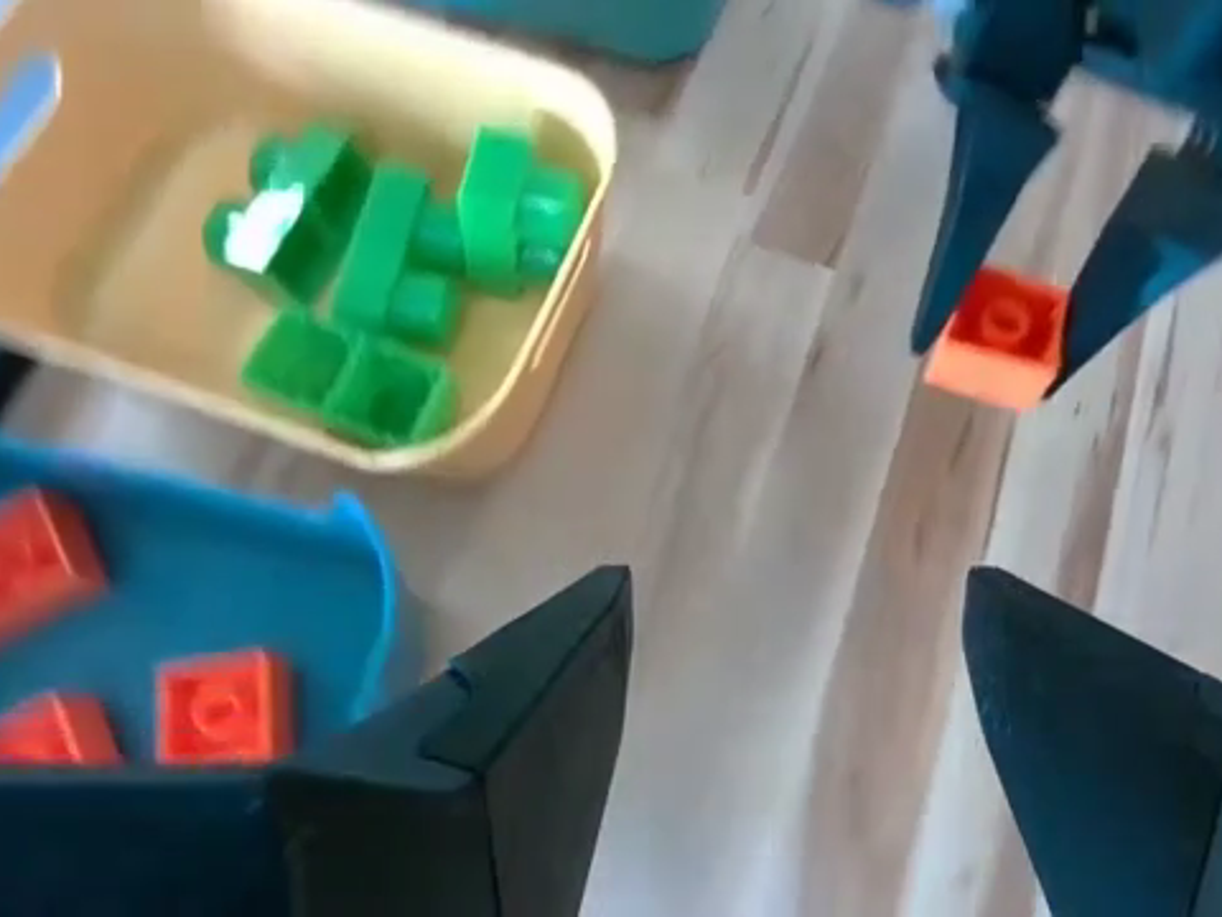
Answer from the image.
Jaw opening for the green block at (x=299, y=357) (millimeters)? Roughly is fine. Don't use digits.
Twenty-eight millimetres
How far are the blue bin at (x=240, y=571) and the green block at (x=299, y=357) from each other (millimeters)? Roughly is fine. Don't use digits.
Seventy-nine millimetres
